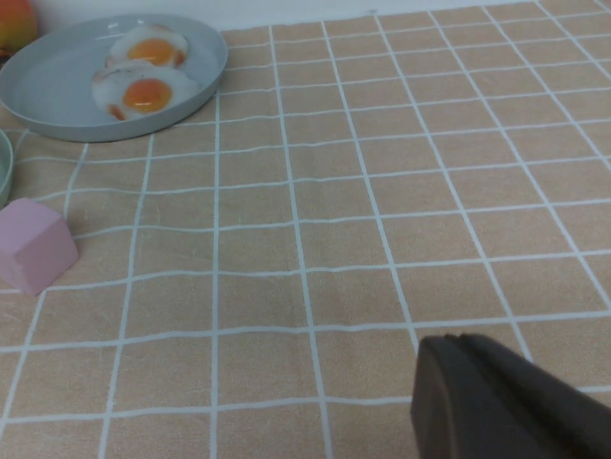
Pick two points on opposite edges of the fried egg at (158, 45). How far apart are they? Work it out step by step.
True size ≈ 7.0 cm
Endpoints: (112, 45), (188, 46)
Size in pixels = sqrt((188 - 112)^2 + (46 - 45)^2) = 76 px
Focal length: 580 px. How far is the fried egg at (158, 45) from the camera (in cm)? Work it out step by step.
Distance from the camera = focal length * true size / size in pixels = 580 * 7.0 / 76 = 53.4 cm
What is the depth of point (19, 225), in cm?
30.9
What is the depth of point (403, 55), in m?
0.472
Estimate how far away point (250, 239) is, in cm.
33.4
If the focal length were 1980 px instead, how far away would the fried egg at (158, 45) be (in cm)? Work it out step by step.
Distance from the camera = focal length * true size / size in pixels = 1980 * 7.0 / 76 = 182.4 cm
